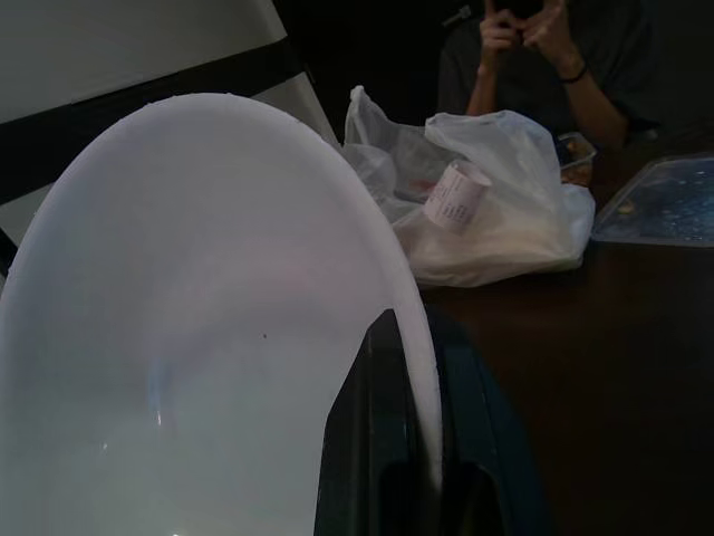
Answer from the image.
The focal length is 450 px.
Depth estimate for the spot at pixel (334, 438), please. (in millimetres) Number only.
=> 69
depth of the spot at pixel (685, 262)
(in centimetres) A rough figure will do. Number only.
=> 34
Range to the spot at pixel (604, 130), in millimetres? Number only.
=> 880
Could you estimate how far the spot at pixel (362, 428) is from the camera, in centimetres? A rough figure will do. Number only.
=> 7
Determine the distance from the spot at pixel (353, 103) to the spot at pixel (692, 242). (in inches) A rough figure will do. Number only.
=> 13
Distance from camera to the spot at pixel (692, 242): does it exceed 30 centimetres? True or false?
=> True
